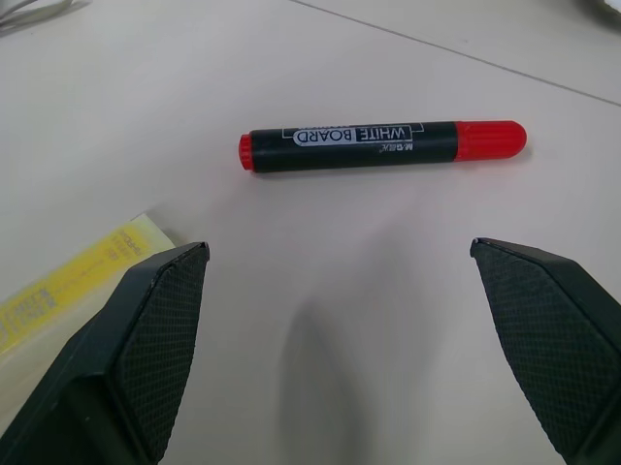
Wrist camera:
Can you tell how far the highlighter at pixel 73,280 is from the camera?
[A] 10.0 inches
[B] 5.1 inches

[B]

what depth is the point at 254,402 at
[A] 4.4 inches
[B] 9.1 inches

[A]

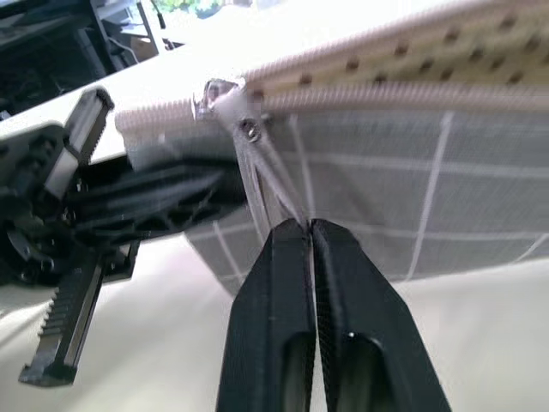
Can you tell how far the thin zipper pull strap at pixel 256,167 is from the camera?
[A] 2.1 inches
[B] 3.7 inches
[C] 0.7 inches
[D] 1.2 inches

[B]

what depth is the point at 251,124 at
[A] 1.2 inches
[B] 1.7 inches
[C] 2.4 inches
[D] 3.5 inches

[D]

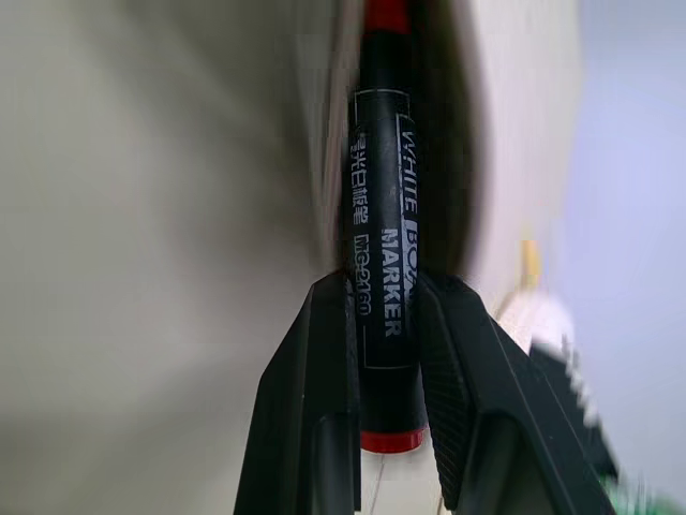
Can you tell how far the red marker at pixel 384,216 is from the camera?
[A] 3.5 inches
[B] 5.0 inches

[A]

what depth is the point at 431,308 at
[A] 3.1 inches
[B] 5.5 inches

[A]

